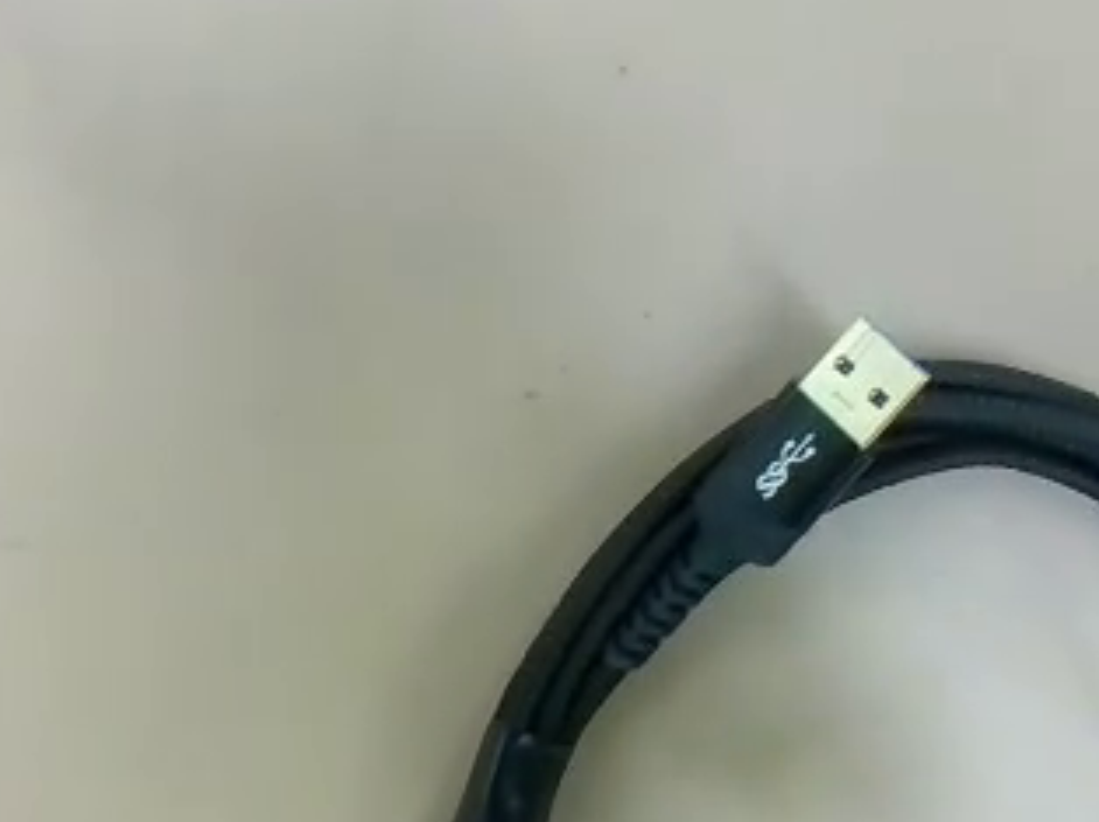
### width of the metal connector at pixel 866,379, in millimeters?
About 13 mm.

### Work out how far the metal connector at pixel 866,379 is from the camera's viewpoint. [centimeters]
About 15.5 cm.

